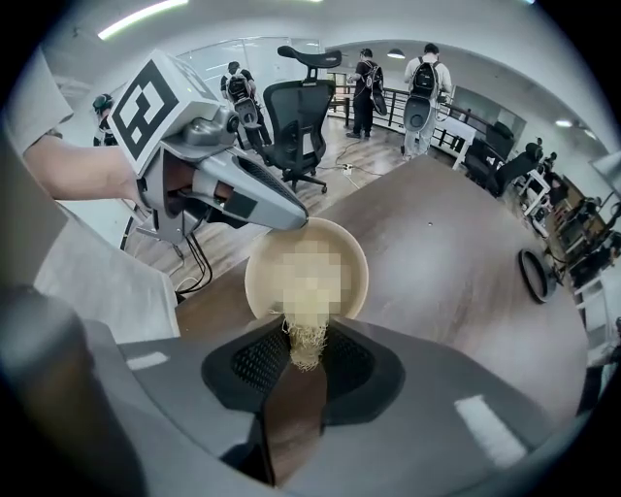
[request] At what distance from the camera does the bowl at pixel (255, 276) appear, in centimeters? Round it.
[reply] 14
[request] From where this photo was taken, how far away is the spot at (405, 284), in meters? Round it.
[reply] 0.17
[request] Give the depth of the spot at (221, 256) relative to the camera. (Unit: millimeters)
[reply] 1117
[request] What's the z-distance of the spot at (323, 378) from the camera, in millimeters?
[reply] 118
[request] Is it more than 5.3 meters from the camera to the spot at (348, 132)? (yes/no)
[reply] no
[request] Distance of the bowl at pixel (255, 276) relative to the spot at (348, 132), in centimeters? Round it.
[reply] 349
